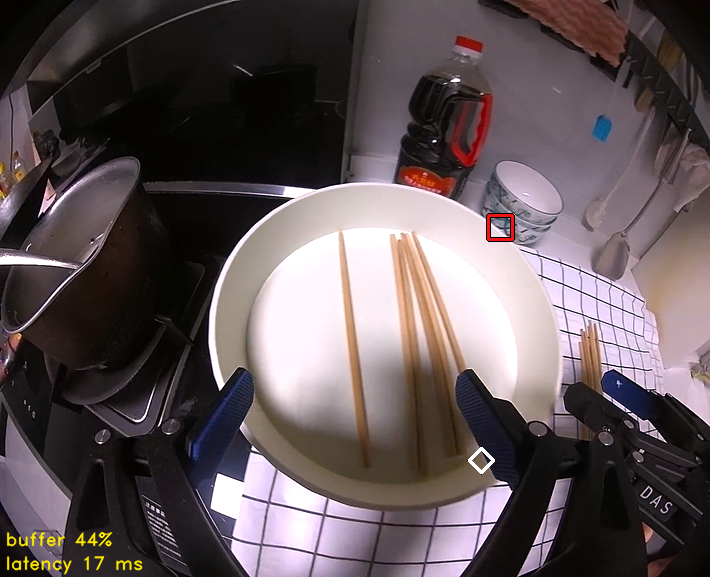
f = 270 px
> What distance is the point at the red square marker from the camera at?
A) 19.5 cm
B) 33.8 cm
B) 33.8 cm
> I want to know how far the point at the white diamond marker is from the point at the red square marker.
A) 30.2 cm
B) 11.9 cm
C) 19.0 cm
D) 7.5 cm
A) 30.2 cm
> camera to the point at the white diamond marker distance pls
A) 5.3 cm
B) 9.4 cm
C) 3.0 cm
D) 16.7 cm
D) 16.7 cm
